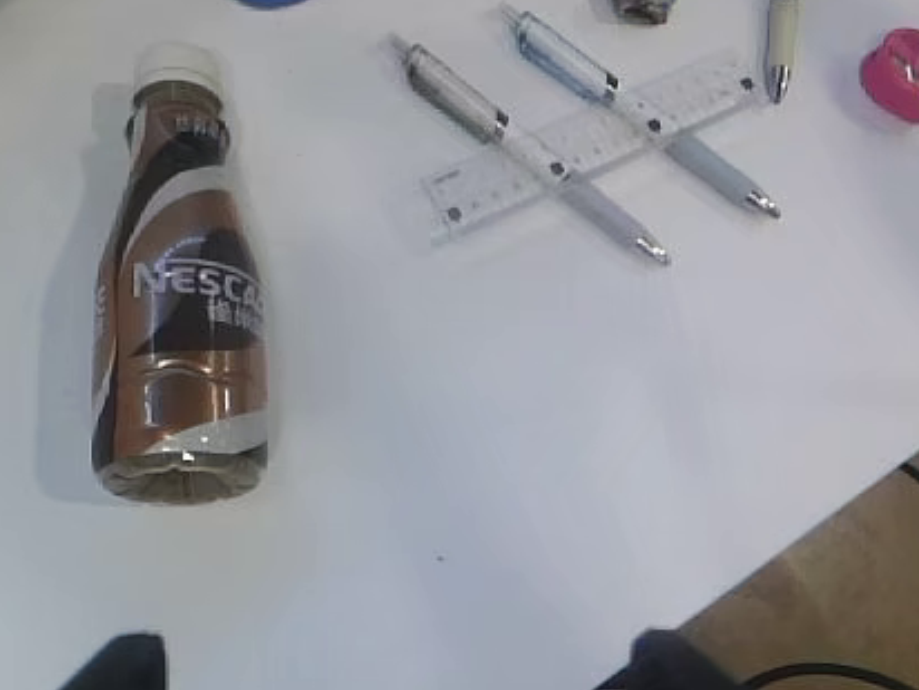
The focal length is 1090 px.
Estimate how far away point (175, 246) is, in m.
0.364
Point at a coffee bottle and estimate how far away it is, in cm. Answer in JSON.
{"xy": [181, 358], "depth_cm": 35.0}
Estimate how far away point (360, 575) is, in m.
0.397
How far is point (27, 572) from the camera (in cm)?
37.8
